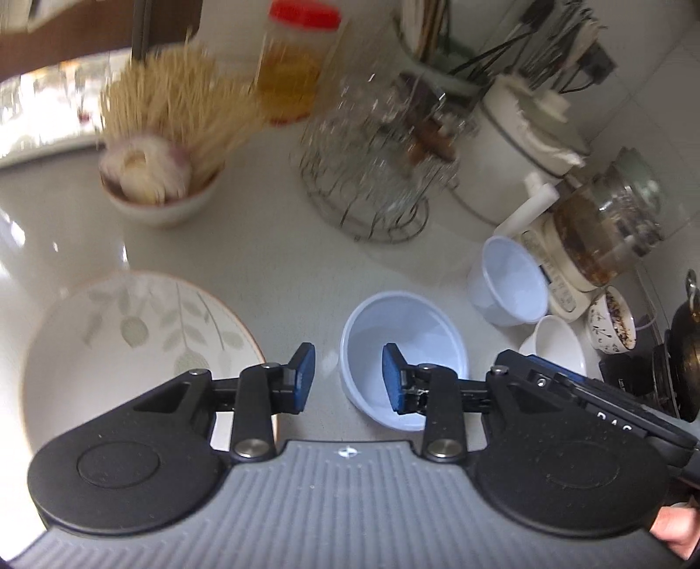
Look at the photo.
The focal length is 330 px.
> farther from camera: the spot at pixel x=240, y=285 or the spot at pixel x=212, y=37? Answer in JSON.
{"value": "spot at pixel x=212, y=37"}
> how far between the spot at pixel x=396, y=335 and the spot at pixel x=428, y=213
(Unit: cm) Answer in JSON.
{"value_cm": 18.7}
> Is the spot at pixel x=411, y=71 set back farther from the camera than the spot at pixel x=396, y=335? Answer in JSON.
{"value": true}
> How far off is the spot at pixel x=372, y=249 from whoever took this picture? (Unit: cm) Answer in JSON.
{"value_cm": 35.9}
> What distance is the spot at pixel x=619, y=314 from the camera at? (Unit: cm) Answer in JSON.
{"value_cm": 46.2}
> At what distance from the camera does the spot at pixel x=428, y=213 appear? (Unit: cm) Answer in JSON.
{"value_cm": 41.6}
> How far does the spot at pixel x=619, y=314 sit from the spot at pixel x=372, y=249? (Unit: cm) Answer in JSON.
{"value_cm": 50.1}
